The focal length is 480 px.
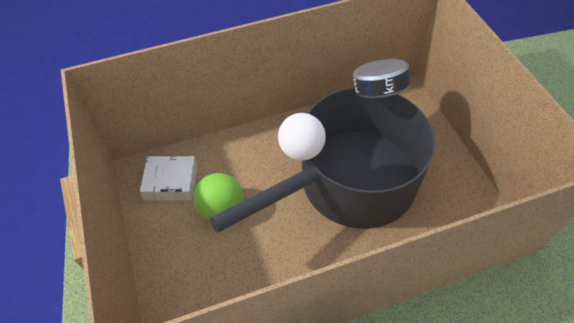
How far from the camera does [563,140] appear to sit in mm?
624

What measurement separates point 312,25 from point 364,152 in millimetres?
235

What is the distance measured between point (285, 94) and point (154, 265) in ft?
1.201

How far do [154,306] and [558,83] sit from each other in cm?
83.4

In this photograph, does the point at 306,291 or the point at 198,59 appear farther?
the point at 198,59

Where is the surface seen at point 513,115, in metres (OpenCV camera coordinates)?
(0.329, -0.067, 0.704)

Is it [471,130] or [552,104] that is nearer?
[552,104]

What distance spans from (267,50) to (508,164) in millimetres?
416

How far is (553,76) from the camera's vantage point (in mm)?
948

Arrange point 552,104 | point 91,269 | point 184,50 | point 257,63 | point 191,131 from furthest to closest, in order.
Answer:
point 191,131, point 257,63, point 184,50, point 552,104, point 91,269

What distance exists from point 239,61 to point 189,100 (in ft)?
0.352

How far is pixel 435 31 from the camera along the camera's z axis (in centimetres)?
84.0

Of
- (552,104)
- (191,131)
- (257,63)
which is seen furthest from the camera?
(191,131)

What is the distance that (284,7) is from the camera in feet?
8.379

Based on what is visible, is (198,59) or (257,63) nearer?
(198,59)

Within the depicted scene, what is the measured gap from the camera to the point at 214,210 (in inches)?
28.62

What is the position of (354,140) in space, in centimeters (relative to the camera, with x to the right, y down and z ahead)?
(12.0, -3.8, 86.1)

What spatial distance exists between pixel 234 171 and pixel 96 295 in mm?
364

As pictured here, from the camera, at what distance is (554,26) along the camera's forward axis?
2.419m

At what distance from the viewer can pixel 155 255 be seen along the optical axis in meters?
0.748

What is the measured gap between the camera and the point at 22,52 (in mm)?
2399

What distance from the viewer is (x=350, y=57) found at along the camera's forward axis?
0.850 m

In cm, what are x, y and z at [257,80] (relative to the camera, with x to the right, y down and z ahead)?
(-4.9, -13.7, 81.7)
